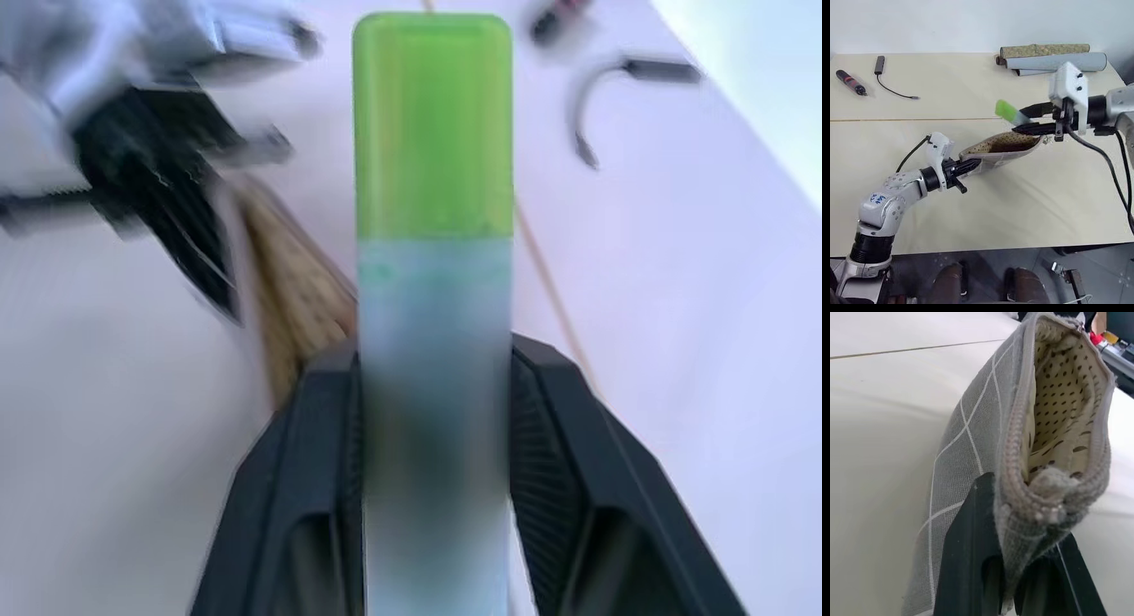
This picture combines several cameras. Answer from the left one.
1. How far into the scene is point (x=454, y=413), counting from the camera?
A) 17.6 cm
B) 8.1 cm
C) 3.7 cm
B
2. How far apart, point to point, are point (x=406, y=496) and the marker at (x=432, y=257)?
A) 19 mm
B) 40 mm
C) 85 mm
B
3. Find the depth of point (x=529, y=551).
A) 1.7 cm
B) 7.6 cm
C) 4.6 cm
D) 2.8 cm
B
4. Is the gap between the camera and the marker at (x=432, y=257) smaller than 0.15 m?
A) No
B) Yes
B
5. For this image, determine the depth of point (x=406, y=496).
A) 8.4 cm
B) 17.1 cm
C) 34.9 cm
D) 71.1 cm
A
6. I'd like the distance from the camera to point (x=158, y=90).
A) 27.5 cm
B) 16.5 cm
B
